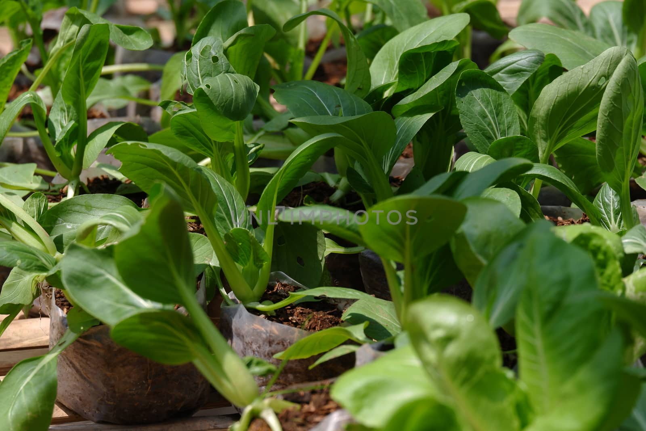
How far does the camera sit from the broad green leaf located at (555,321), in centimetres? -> 54.1
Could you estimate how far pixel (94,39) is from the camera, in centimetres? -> 88.4
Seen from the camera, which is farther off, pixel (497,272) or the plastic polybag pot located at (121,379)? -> plastic polybag pot located at (121,379)
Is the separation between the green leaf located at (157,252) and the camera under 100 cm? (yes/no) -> Yes.
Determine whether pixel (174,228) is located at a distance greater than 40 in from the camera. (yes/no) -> No.
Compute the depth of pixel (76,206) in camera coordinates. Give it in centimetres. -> 85.7
